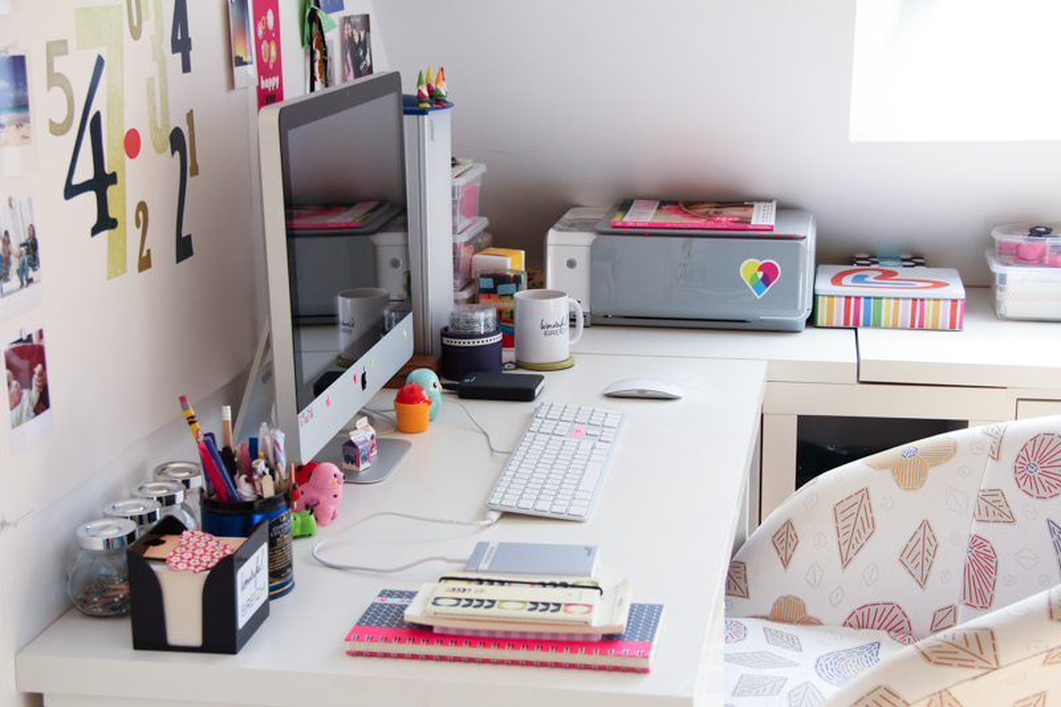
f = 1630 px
What length does the white printer @ (686, 273) have? Give it in cm. About 40 centimetres.
What length does the spiral notebook @ (503, 650) have? Give it in cm. About 28 centimetres.
What length does the desk organizer @ (889, 297) have? Give it in cm. About 22 centimetres.
